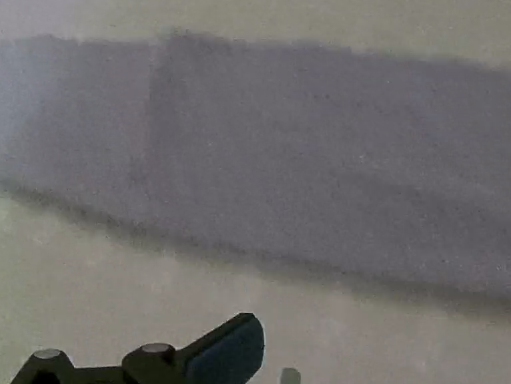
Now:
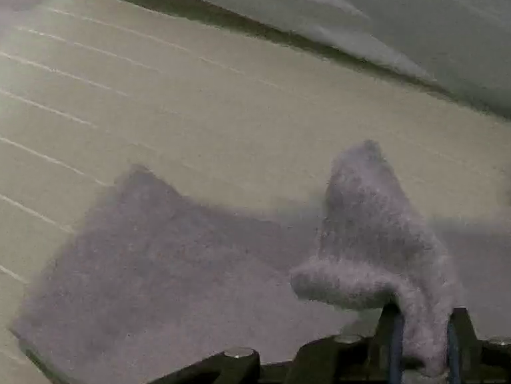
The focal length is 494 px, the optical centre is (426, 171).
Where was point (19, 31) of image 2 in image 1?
out of view
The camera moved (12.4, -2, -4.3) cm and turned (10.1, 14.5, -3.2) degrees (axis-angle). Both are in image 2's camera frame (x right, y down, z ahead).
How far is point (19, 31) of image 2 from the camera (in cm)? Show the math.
Match in image 1: out of view, so can't triangulate
Depth ≈ 37.1 cm
